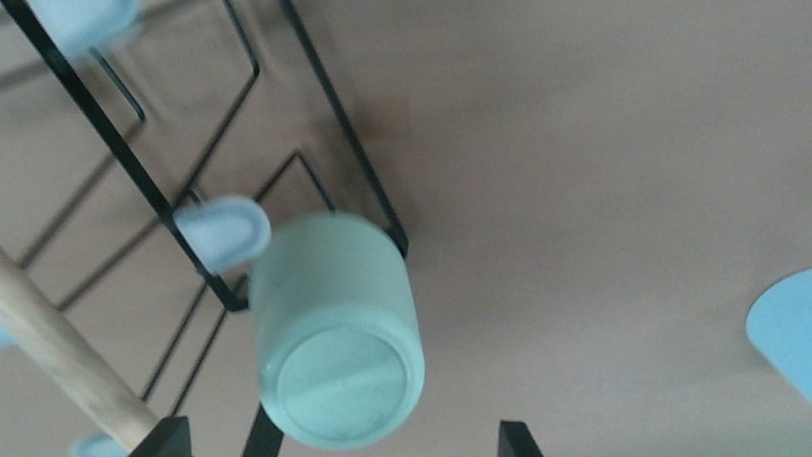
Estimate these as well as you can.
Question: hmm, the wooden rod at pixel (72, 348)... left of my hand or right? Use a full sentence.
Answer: The wooden rod at pixel (72, 348) lies to the gripper's left.

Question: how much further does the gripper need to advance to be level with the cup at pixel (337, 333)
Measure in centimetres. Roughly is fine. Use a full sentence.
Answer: The approach depth from the fingertips to the cup at pixel (337, 333) is about 4 cm.

